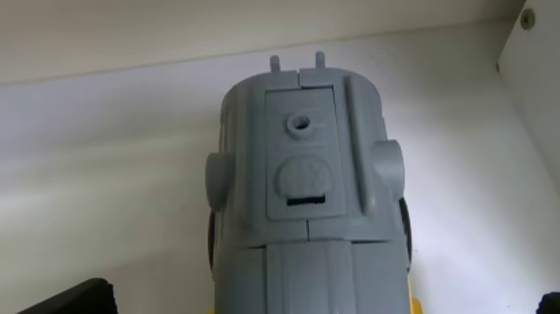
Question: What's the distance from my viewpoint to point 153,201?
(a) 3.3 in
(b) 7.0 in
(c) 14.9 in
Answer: (b) 7.0 in

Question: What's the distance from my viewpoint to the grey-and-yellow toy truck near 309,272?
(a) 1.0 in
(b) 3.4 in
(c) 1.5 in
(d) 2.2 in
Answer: (b) 3.4 in

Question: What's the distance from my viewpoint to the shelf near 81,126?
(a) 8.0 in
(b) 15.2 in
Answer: (a) 8.0 in

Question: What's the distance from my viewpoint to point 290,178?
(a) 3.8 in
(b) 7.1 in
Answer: (a) 3.8 in

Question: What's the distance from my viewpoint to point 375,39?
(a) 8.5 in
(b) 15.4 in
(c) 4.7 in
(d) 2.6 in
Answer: (a) 8.5 in

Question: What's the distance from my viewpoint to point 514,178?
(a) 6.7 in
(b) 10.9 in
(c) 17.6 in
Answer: (a) 6.7 in

